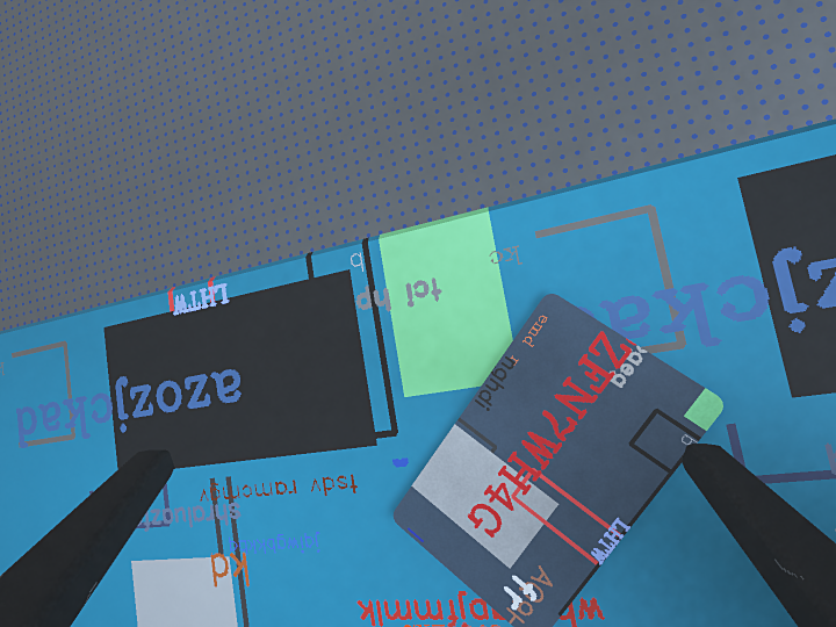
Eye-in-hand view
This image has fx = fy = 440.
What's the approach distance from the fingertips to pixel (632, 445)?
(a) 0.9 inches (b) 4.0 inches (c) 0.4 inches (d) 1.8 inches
(a)
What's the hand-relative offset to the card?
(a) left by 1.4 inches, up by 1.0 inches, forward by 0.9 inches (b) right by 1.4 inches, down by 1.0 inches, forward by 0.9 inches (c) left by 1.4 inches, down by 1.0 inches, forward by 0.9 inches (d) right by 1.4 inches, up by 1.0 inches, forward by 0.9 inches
(b)
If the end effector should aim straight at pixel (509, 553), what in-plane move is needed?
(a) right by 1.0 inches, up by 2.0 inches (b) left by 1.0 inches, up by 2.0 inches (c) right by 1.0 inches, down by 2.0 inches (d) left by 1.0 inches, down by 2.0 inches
(c)
